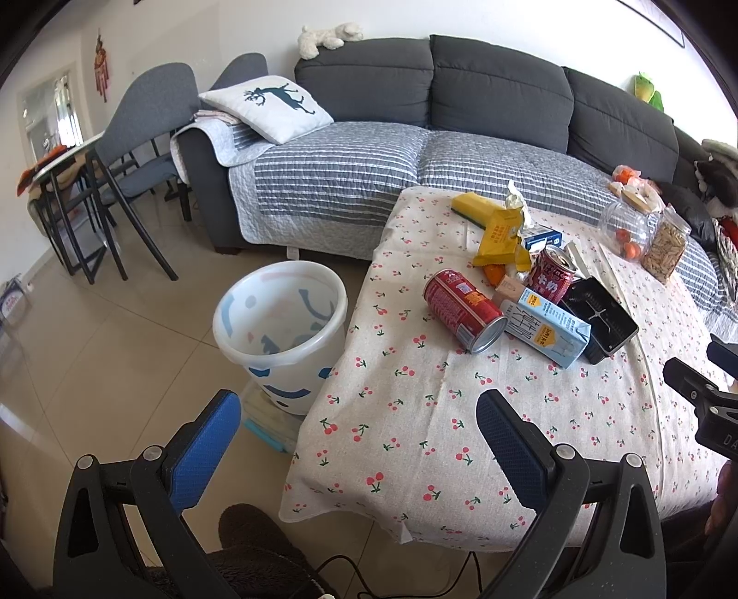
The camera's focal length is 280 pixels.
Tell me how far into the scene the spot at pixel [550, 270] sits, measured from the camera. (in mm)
252
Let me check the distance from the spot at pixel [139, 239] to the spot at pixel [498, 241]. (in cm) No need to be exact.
166
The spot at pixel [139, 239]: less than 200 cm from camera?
yes
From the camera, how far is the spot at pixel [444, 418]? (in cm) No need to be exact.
22
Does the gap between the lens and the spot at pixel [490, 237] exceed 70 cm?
no
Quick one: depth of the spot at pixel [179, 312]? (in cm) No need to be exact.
77
